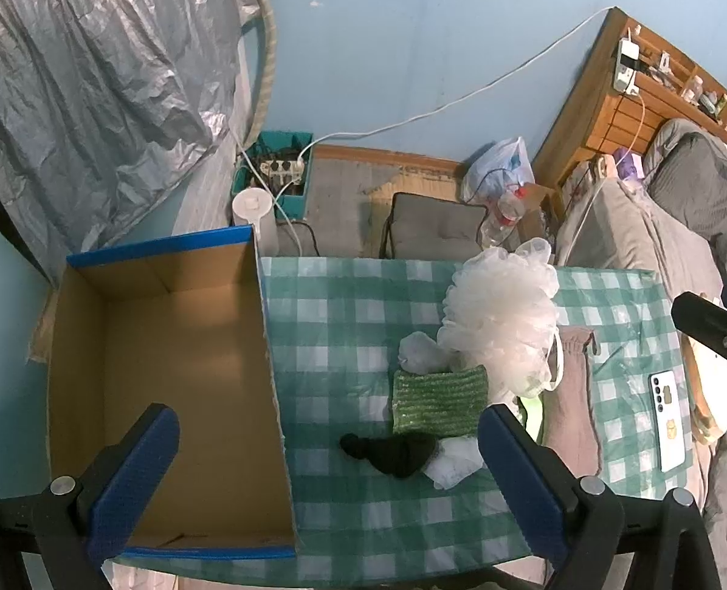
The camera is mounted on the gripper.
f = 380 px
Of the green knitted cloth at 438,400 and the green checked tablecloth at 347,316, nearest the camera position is the green knitted cloth.
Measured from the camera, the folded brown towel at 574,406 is 38 centimeters away.
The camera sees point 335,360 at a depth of 42 centimeters.
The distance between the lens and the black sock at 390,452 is 35 centimeters.
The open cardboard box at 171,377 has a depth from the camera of 38 centimeters.
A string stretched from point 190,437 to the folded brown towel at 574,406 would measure 45 centimeters.
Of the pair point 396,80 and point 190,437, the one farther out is point 396,80.
